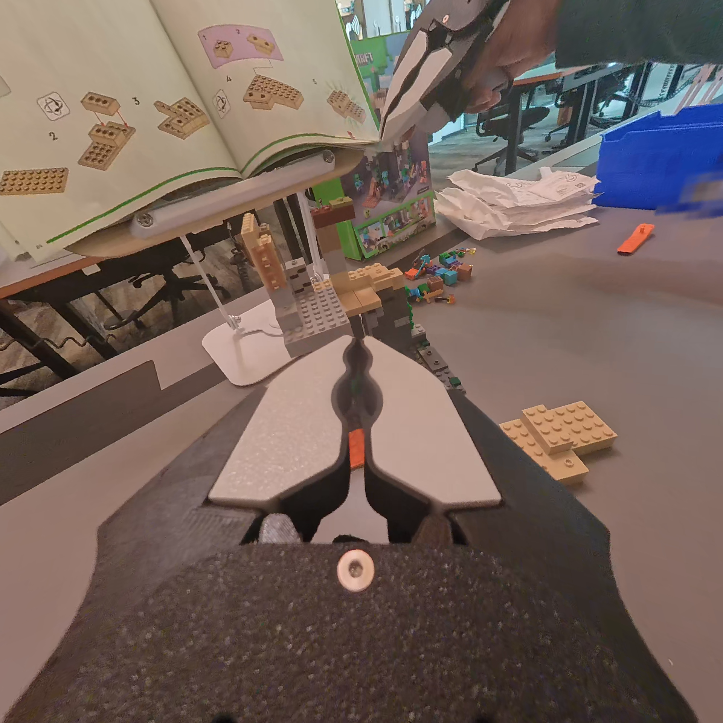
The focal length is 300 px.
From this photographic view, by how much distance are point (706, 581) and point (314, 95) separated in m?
0.45

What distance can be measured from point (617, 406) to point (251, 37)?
43.6 centimetres

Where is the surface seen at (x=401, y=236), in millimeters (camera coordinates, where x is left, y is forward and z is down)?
(-72, 545, -225)

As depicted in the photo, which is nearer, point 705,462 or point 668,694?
point 668,694

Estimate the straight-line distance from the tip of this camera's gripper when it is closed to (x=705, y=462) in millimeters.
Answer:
233

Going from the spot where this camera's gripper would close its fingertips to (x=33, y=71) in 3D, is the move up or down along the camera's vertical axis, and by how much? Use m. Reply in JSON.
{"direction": "up", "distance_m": 0.206}

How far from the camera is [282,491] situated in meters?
0.07

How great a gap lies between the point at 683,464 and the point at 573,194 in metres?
0.44

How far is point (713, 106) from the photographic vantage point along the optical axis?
46.9 centimetres

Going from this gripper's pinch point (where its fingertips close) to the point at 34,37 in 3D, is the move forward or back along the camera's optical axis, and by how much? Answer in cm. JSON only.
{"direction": "forward", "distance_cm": 8.0}

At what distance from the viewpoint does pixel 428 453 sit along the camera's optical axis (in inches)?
2.92

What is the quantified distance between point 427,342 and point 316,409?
0.25 meters

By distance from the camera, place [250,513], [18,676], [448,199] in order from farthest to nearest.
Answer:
1. [448,199]
2. [18,676]
3. [250,513]

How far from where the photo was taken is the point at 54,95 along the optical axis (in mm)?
231

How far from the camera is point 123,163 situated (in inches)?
9.68

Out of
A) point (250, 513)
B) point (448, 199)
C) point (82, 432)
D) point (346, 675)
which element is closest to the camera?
point (346, 675)

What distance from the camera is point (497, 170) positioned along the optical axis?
311.4 cm

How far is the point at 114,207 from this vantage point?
9.79 inches

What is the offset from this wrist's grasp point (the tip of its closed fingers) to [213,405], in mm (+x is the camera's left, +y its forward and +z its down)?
(158, 182, 56)

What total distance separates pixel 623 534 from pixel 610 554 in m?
0.02

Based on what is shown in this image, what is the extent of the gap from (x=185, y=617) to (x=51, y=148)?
0.35 metres

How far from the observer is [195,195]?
0.924 ft

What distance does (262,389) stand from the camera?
0.307 feet

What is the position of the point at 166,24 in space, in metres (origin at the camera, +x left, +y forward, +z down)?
(0.168, 0.261, -0.290)

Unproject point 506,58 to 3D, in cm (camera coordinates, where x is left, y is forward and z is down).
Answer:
(-13.8, 28.9, -28.9)

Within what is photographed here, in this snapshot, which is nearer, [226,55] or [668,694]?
[668,694]
